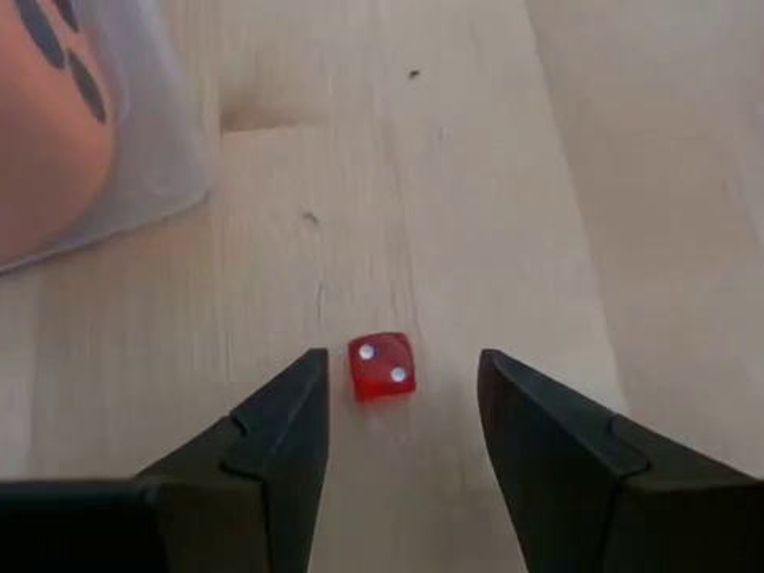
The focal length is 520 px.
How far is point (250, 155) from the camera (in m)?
0.141
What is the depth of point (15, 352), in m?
0.125
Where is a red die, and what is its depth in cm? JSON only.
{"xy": [381, 350], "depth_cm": 11.7}
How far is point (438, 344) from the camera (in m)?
0.127
